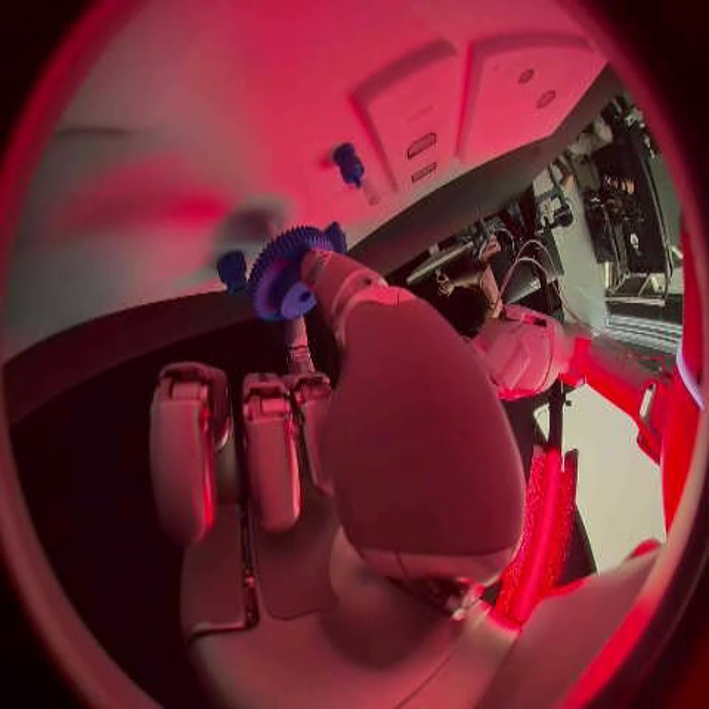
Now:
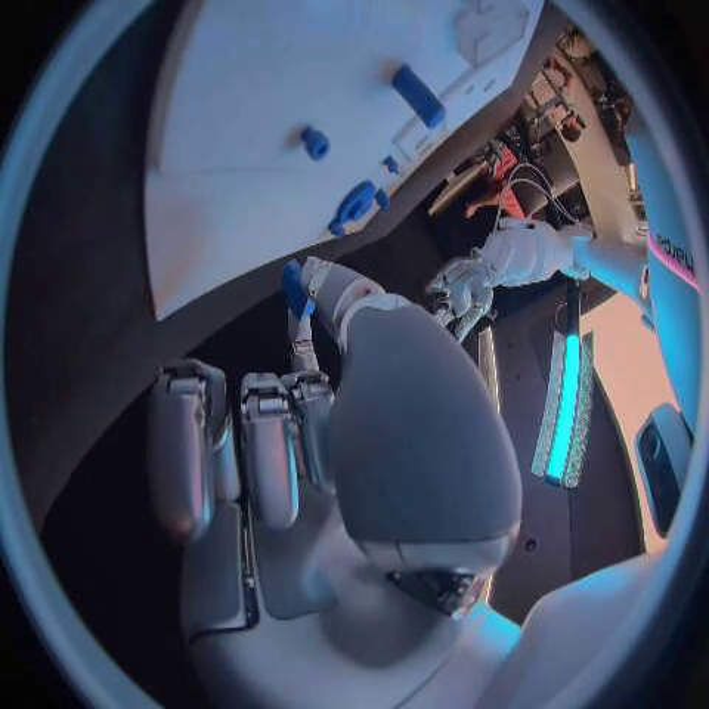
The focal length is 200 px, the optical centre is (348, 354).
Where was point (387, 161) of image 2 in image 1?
[348, 157]
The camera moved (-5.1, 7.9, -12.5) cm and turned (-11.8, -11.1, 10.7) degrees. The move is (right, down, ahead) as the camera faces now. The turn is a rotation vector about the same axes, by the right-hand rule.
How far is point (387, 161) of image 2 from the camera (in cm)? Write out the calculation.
In image 1: (348, 157)
Lens distortion: too large to triangulate
Estimated depth ≈ 20.1 cm
